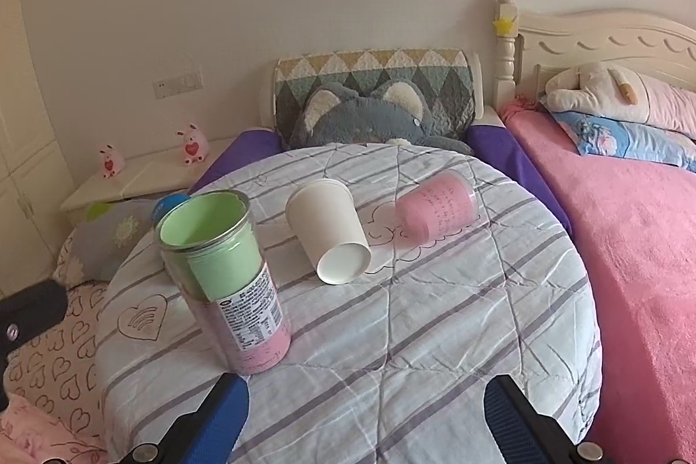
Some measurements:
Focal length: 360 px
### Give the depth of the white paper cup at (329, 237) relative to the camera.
about 0.319 m

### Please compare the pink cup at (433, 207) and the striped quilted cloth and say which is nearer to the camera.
the striped quilted cloth

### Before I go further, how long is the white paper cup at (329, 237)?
about 0.107 m

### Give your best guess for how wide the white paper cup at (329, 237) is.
about 0.060 m

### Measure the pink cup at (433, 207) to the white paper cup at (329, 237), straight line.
about 0.107 m

